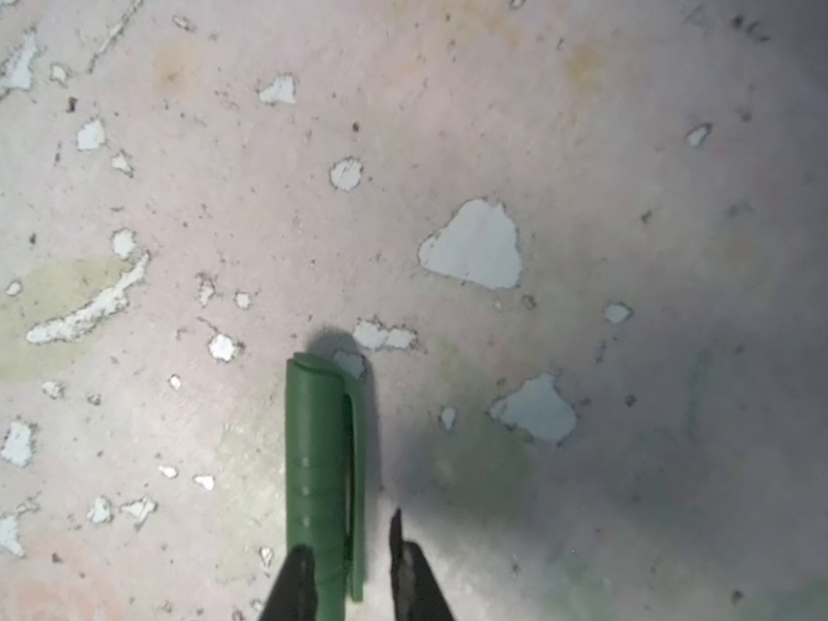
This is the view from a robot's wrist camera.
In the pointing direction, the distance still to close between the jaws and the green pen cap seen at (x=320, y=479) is 23 mm.
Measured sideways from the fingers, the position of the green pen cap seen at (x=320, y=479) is 5 mm to the left.
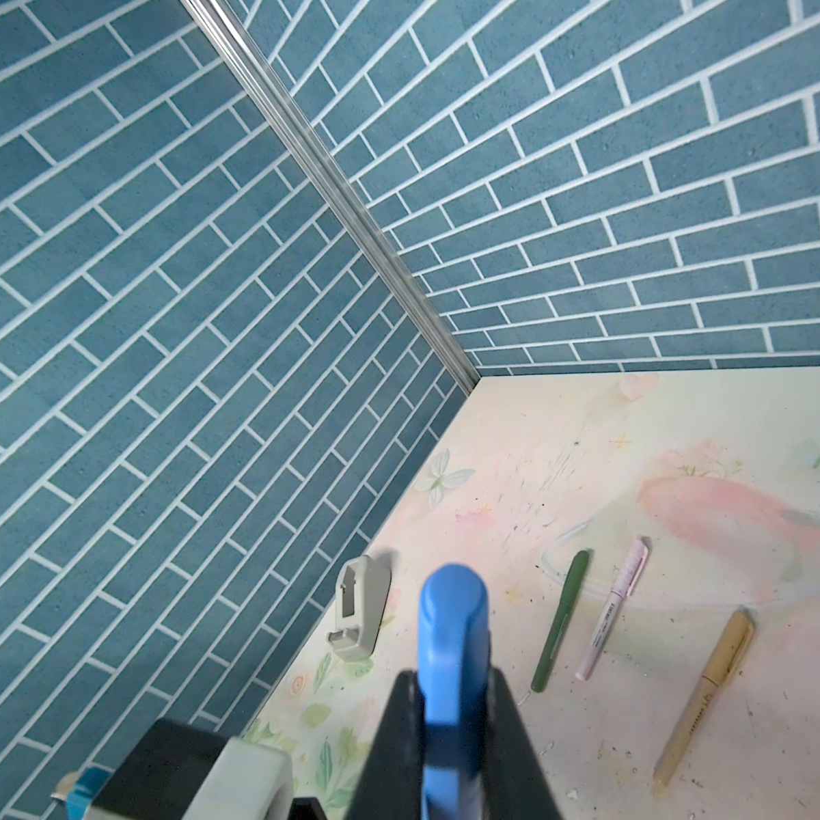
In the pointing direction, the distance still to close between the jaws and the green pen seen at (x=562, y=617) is 271 mm.
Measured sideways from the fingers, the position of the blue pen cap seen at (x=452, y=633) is 2 mm to the right.
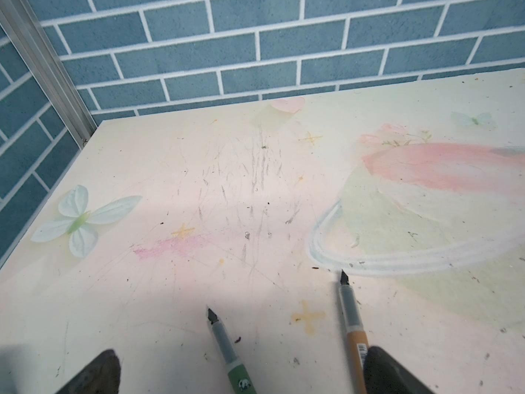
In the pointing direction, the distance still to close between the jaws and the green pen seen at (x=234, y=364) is 42 mm.
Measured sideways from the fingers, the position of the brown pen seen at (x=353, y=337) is 75 mm to the right.
